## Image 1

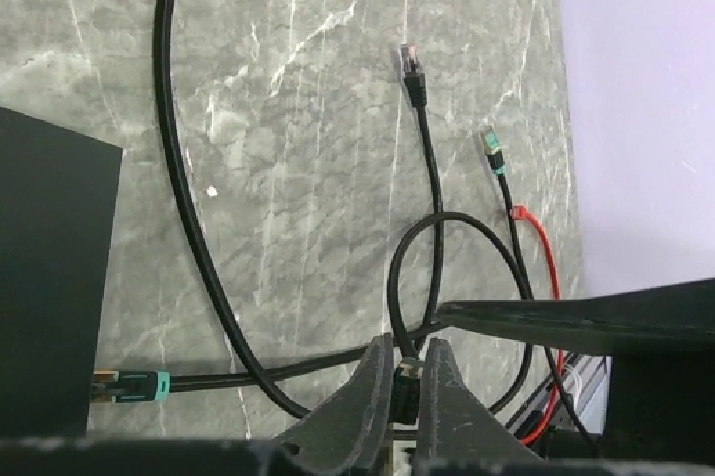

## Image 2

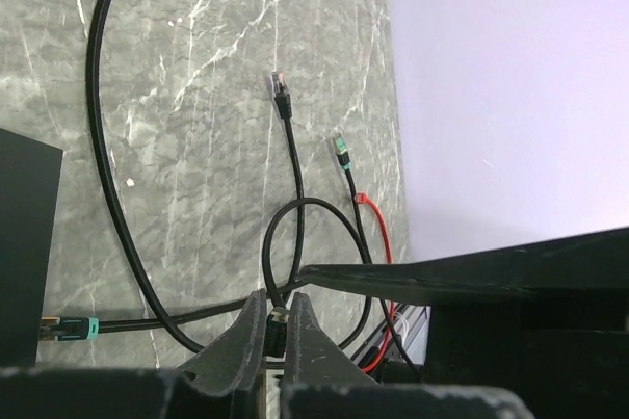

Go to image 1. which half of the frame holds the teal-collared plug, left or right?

Left

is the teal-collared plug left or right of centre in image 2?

Left

